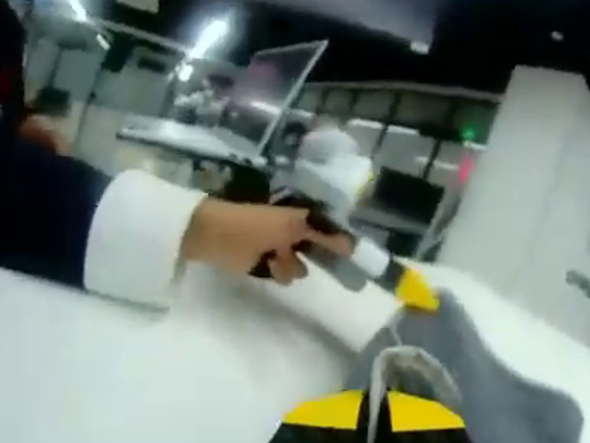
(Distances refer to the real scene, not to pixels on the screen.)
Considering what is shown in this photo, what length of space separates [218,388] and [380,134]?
4.574 metres

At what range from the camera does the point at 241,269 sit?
293 mm

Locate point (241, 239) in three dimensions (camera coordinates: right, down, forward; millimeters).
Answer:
(-46, 15, 273)

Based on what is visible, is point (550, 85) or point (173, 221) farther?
point (550, 85)

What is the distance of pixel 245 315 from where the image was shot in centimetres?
32.0

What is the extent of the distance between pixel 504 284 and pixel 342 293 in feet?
7.815

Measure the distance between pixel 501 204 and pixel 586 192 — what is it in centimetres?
76.7

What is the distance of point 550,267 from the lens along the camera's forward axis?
198.6cm

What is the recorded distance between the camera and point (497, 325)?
56.6 centimetres

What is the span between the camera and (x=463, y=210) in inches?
100.46

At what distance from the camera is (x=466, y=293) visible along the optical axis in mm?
767

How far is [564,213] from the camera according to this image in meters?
1.955

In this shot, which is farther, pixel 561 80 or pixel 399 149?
pixel 399 149

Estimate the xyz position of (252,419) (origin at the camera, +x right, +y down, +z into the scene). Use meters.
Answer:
(-0.035, 0.129, 0.187)

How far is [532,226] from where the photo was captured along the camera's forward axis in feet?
6.792

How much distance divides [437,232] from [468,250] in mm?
323

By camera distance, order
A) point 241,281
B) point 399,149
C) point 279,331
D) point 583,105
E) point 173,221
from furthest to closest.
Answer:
point 399,149
point 583,105
point 241,281
point 279,331
point 173,221

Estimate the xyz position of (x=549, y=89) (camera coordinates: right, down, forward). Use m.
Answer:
(2.102, -1.219, 2.007)

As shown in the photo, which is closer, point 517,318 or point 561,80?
point 517,318

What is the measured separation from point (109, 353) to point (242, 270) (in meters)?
0.144

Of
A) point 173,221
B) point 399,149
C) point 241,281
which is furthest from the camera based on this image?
point 399,149

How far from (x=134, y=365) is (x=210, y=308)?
0.121m

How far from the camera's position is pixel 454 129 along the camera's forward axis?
346.9 centimetres
